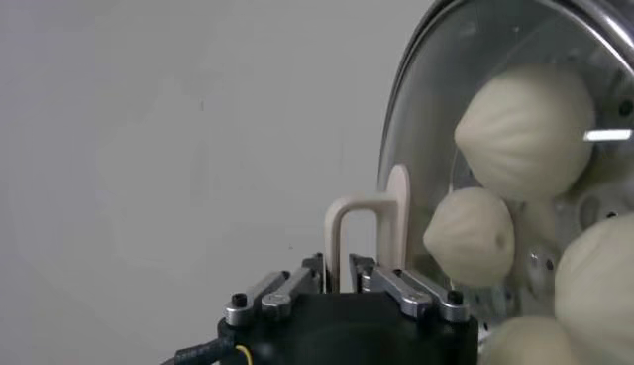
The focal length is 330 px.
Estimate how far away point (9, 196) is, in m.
0.498
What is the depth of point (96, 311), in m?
0.526
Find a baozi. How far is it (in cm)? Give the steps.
Location: (468, 238)
Edge pixels: (433, 216), (512, 256)
Apparent span = √((512 − 433)² + (256 − 216)²) = 89 px
Actual span ≈ 6.0 cm
Distance = focal length × actual span ÷ apparent span = 330 × 6.0 ÷ 89 = 22.2 cm
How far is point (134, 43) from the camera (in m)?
0.480
